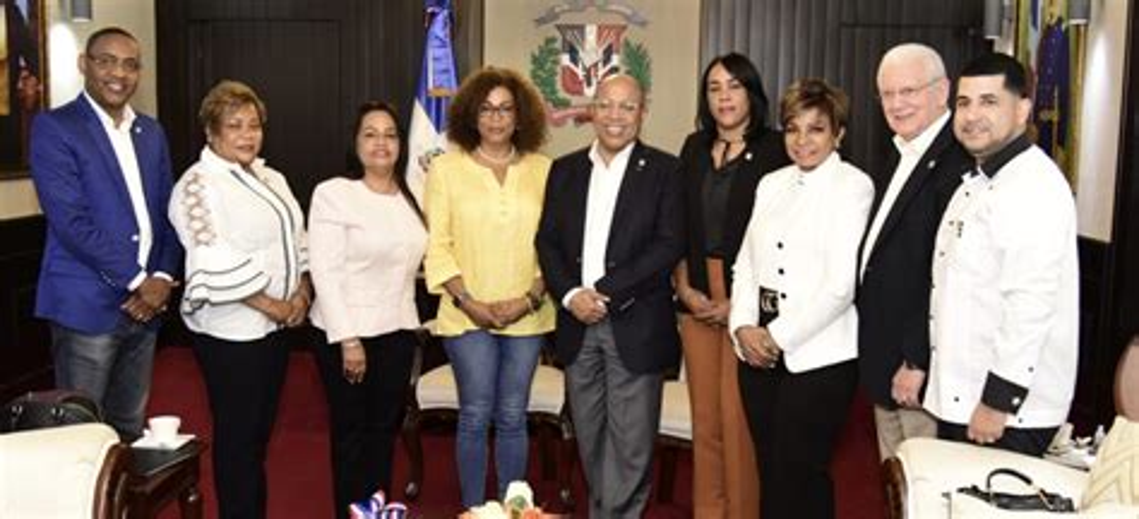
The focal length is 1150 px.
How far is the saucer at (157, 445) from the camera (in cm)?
288.3
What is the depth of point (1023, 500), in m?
2.141
